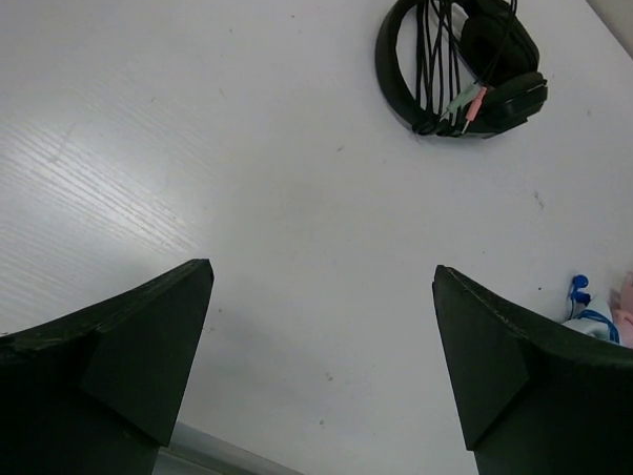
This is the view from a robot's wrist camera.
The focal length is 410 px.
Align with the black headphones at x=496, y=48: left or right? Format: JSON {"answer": "right"}
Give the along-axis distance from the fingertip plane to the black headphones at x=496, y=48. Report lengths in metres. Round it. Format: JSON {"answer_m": 0.33}
